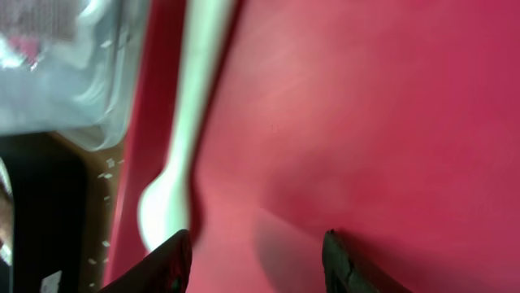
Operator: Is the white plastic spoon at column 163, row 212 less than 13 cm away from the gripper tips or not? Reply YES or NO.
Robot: YES
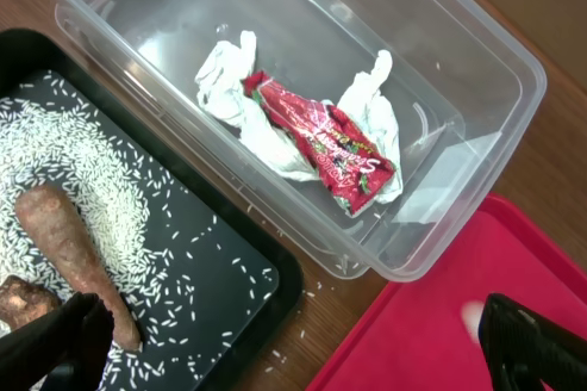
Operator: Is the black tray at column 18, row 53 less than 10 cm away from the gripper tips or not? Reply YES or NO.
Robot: NO
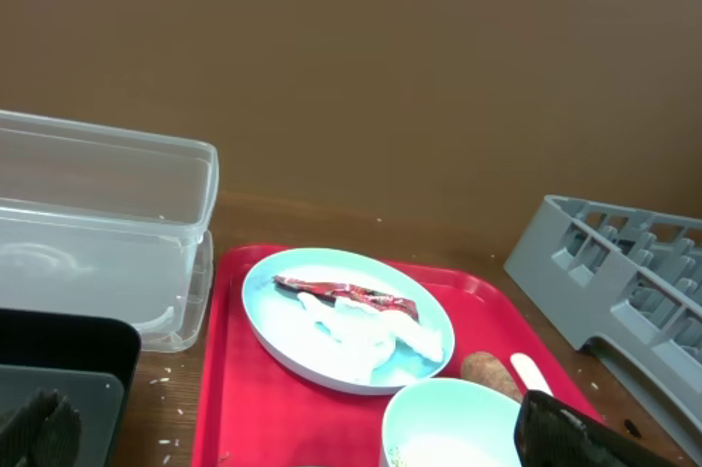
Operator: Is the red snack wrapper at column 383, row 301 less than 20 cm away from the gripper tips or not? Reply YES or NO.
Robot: NO
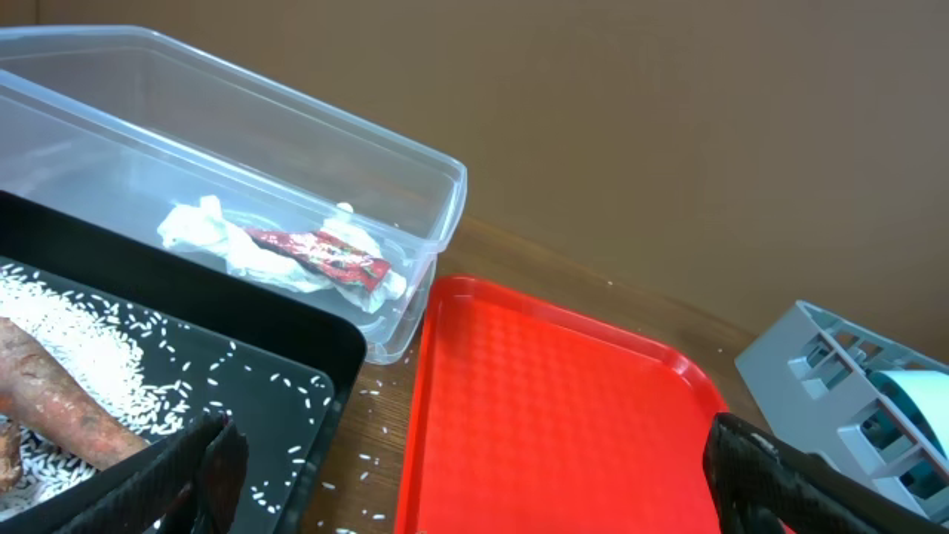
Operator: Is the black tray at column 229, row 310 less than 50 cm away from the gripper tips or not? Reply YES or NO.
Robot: YES
